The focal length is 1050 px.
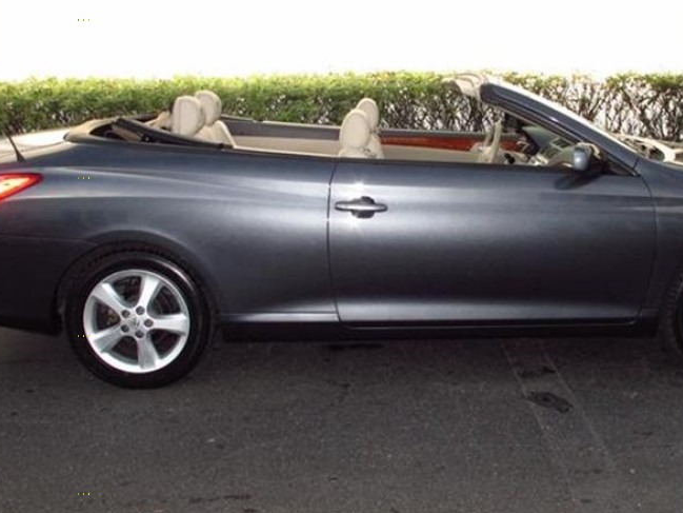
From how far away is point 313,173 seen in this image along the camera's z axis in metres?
4.90

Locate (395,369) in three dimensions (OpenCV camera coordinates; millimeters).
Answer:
(272, 568, 5303)

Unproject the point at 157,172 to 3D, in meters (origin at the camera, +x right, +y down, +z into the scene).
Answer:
(-0.86, -0.40, 4.95)

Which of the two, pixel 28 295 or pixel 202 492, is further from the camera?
pixel 28 295

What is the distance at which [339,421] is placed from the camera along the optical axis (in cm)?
465

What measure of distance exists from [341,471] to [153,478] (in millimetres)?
725

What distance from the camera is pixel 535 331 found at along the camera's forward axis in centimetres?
495

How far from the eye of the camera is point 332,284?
4.87 metres

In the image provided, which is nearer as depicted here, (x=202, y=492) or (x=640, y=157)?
(x=202, y=492)

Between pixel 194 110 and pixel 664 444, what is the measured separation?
2.92m

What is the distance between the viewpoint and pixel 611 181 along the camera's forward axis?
4927mm

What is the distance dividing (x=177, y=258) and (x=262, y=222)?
1.41 feet

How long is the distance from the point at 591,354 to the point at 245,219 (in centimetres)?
198

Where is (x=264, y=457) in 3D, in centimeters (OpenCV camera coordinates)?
(-31, 81, 430)

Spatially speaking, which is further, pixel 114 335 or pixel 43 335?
pixel 43 335

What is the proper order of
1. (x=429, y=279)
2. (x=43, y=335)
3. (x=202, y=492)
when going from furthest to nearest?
(x=43, y=335), (x=429, y=279), (x=202, y=492)

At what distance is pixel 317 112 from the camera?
886cm

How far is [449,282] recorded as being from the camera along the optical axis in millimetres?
4874

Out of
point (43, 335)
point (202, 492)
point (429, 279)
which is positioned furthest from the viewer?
point (43, 335)

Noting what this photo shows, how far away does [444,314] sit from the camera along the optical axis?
4.90 m

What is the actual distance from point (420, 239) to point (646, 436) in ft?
4.36

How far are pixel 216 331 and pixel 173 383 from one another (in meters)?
0.39

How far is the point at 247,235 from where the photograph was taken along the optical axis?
191 inches
